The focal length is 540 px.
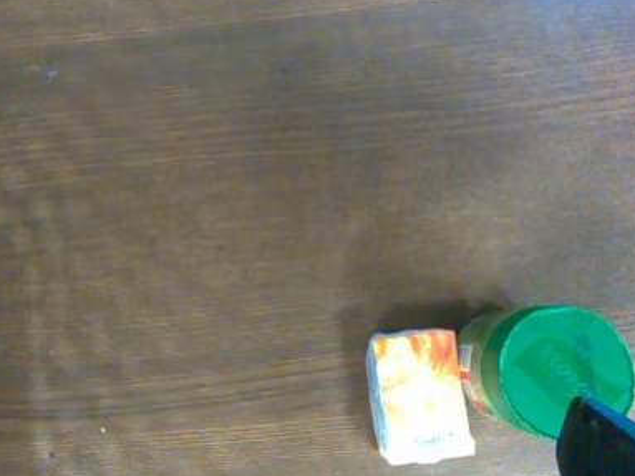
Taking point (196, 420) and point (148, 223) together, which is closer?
point (196, 420)

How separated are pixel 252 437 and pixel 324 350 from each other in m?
0.072

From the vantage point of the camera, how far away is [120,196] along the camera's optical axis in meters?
0.370

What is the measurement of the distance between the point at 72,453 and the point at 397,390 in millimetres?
214

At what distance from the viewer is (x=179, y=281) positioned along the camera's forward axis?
0.360m

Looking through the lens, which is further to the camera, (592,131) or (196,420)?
(592,131)

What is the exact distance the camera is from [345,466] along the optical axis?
1.121ft

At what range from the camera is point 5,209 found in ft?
1.195

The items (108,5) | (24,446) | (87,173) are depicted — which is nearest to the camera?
(24,446)

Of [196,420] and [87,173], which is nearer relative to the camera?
[196,420]

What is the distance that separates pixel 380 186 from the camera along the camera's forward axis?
38.0cm

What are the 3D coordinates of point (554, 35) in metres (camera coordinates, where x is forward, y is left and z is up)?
(0.407, -0.168, 0.145)

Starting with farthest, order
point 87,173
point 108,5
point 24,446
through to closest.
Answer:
point 108,5, point 87,173, point 24,446

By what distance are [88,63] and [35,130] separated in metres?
0.063

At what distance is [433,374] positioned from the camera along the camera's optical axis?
328 mm

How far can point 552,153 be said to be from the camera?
1.277ft

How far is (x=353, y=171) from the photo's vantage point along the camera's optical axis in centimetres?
38.1

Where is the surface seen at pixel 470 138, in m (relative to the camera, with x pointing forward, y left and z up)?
(0.389, -0.105, 0.069)

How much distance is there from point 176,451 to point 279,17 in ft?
1.036

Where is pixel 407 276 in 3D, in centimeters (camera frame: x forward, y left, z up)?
(36.8, -5.9, -2.6)

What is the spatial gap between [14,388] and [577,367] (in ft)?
1.116

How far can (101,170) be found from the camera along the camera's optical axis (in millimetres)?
373

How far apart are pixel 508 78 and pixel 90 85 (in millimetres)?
302
